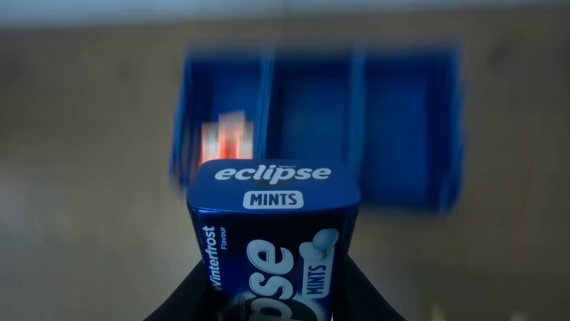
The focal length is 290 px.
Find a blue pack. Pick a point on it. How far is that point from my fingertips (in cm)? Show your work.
Where the fingertips would meet: at (284, 253), depth ~ 9.9 cm
Blue pack: at (273, 206), depth ~ 6.0 cm
Ahead = object depth - fingertip depth = 6.0 - 9.9 = -3.9 cm
Right of the fingertips ~ -0.2 cm
Down from the fingertips ~ -2.2 cm
Total distance = sqrt(ahead**2 + right**2 + down**2) = sqrt((-3.9)**2 + (-0.2)**2 + (-2.2)**2) = 4.5 cm
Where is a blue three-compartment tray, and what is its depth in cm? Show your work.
Position in the image: (357, 108)
Edge pixels: (180, 105), (461, 132)
Size in pixels = sqrt((461 - 180)**2 + (132 - 105)**2) = 282 px
True size ~ 30.4 cm
Distance from the camera = focal length * true size / size in pixels = 290 * 30.4 / 282 = 31.3 cm
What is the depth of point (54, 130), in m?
0.459
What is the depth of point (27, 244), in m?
0.418
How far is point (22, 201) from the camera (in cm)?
43.6
